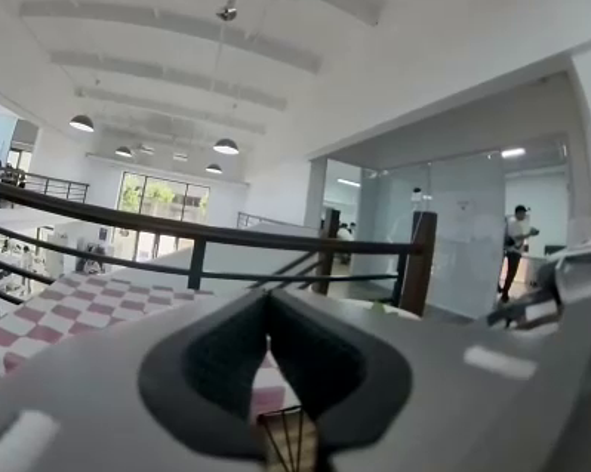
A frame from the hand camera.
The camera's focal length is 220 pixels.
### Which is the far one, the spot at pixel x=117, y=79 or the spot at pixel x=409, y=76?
The spot at pixel x=117, y=79 sits farther back.

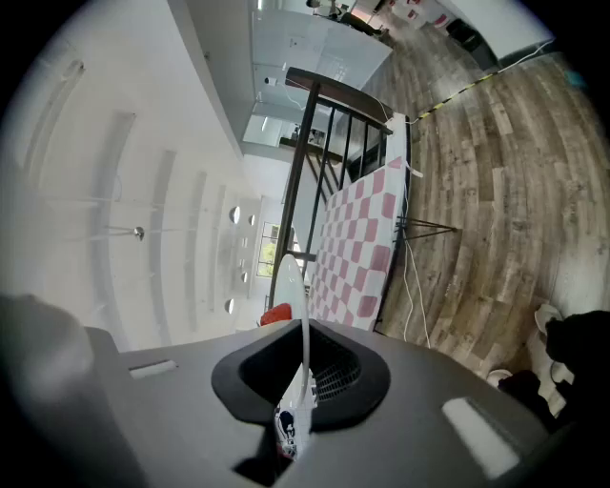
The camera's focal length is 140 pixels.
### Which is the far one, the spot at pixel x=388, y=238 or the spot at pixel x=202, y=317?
The spot at pixel x=202, y=317 sits farther back.

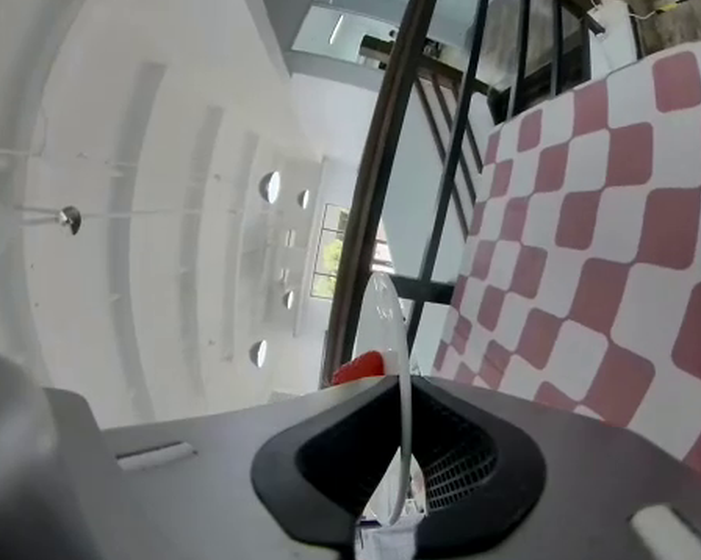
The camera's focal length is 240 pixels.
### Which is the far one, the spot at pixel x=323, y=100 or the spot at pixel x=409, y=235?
The spot at pixel x=323, y=100 sits farther back.

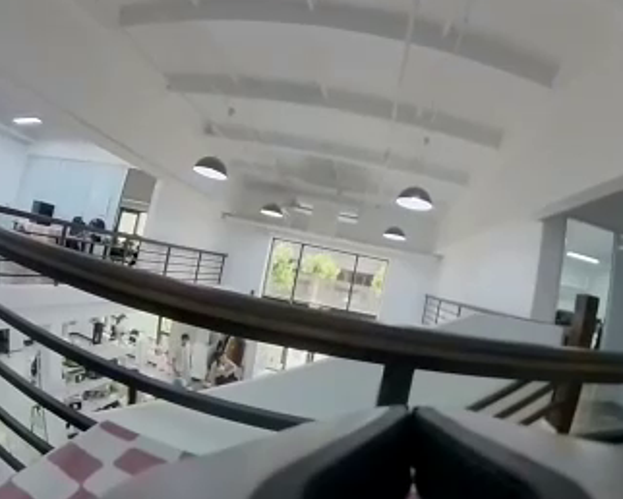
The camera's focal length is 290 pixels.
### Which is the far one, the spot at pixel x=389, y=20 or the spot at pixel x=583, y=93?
The spot at pixel x=389, y=20 sits farther back.

